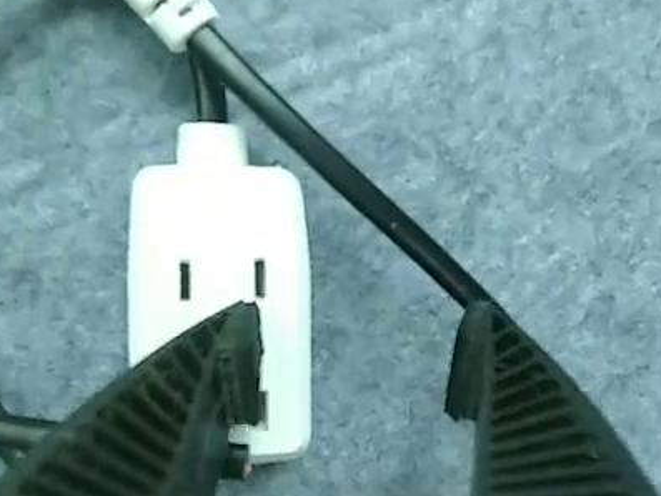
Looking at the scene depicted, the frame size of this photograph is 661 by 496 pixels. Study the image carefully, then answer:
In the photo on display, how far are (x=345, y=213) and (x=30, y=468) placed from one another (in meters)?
0.073

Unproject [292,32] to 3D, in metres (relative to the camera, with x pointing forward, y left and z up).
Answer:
(0.138, 0.007, 0.040)

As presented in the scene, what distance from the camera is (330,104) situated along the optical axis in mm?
141

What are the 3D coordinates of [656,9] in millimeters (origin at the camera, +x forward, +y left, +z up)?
(152, -66, 49)

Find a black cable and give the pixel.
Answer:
(343, 175)

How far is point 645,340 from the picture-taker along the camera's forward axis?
16.3cm

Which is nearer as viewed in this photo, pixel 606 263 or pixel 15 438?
pixel 15 438

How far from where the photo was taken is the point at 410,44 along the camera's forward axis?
143 mm

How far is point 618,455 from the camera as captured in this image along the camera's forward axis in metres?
0.096

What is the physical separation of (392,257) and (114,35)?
6.6 centimetres

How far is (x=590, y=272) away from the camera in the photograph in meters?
0.158

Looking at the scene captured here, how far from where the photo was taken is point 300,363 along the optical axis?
0.136m

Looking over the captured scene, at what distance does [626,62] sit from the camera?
0.153m

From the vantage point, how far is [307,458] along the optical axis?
149 mm

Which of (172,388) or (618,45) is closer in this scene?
(172,388)

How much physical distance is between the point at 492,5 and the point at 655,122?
0.042 m

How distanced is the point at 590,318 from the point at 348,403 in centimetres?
5.3

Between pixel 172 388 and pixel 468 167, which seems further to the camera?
pixel 468 167
